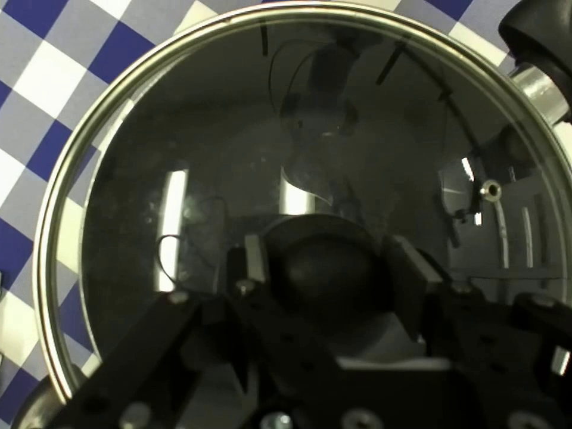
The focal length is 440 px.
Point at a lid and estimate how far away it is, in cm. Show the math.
Location: (311, 108)
Opposite edges: (41, 222), (553, 136)
Apparent size = sqrt((553 - 41)^2 + (222 - 136)^2) = 519 px
True size: about 23.5 cm
Distance from the camera = focal length * true size / apparent size = 440 * 23.5 / 519 = 19.9 cm
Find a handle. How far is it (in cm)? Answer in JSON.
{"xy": [547, 30], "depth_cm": 20.6}
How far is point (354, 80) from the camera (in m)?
0.206
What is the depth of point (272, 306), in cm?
11.5
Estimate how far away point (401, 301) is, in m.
0.148
